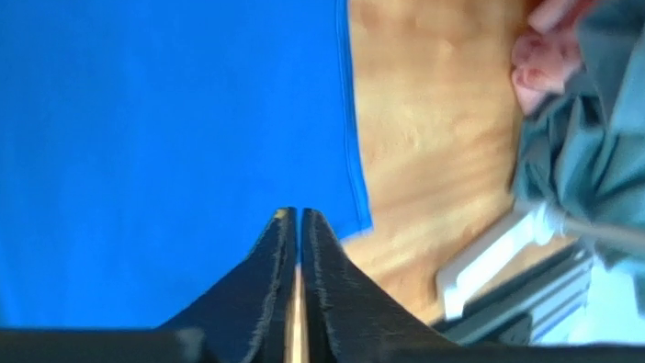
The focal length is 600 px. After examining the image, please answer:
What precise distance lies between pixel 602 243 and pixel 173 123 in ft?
1.68

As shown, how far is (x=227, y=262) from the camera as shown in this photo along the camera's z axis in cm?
34.6

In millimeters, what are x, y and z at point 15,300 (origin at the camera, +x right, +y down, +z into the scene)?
(-135, 52, 259)

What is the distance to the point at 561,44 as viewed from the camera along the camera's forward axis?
53.9cm

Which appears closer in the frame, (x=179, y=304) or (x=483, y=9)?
(x=179, y=304)

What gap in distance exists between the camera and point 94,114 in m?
0.27

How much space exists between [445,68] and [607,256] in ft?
1.10

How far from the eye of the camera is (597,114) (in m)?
0.55

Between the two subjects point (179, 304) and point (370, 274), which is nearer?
point (179, 304)

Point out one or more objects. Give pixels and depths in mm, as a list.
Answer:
- napkin [119, 60]: 269 mm

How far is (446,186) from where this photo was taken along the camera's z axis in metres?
0.51

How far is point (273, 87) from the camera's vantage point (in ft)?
1.12

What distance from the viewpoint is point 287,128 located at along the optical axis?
358 millimetres

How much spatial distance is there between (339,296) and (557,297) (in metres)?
0.74

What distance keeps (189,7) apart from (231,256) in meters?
0.14

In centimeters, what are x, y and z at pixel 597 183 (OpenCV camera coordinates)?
(26.4, 0.1, 58.3)

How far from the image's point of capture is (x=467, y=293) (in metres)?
0.54

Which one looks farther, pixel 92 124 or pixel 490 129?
pixel 490 129
